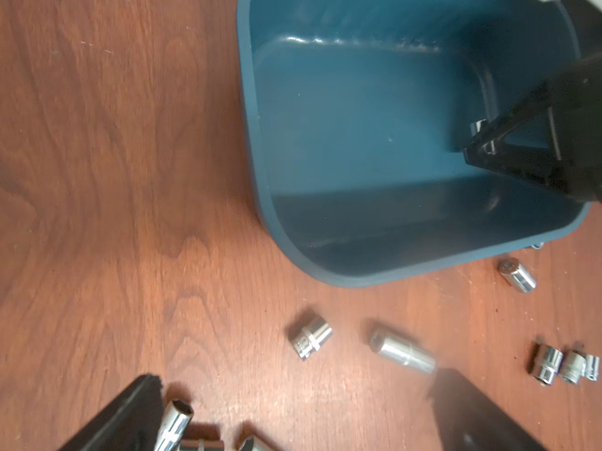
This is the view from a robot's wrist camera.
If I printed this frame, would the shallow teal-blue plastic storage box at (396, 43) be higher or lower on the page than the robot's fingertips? Higher.
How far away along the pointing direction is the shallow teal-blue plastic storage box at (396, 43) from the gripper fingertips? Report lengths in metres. 0.205 meters.
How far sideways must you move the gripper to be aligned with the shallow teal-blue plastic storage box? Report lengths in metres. 0.074 meters to the right.
